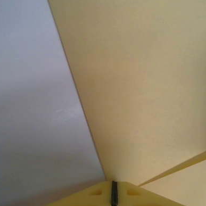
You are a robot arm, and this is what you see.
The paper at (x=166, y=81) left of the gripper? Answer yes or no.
No

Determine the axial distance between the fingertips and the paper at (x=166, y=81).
About 3.8 centimetres

